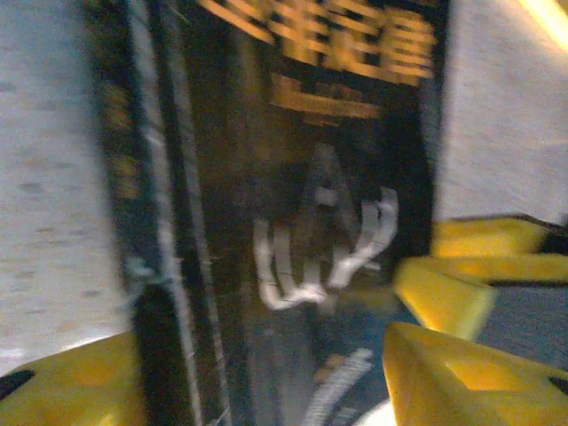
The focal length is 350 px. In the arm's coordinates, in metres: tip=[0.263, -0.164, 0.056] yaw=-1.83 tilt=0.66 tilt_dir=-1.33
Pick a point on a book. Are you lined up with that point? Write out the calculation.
Book: pixel (293, 177)
Where the gripper would land if lowered straight down: (221, 286)
Error right in the picture ≈ 0.016 m
Error up in the picture ≈ 0.041 m
Picture right, in the arm's axes = (cos(yaw), sin(yaw)) = (cos(-1.83), sin(-1.83)) = (-0.256, -0.967)
Picture up, in the arm's axes = (-sin(yaw), cos(yaw)) = (0.967, -0.256)
Move = error right × picture right + error up × picture up = 0.016 × (-0.256, -0.967) + 0.041 × (0.967, -0.256) = (0.036, -0.026) m
Goal = tip + move = (0.263, -0.164) + (0.036, -0.026) = (0.299, -0.190) m
Distance to move = √(0.036² + (-0.026)²) = 0.044 m
Lined up (within 0.02 m)? 0.044 ≥ 0.02, so no
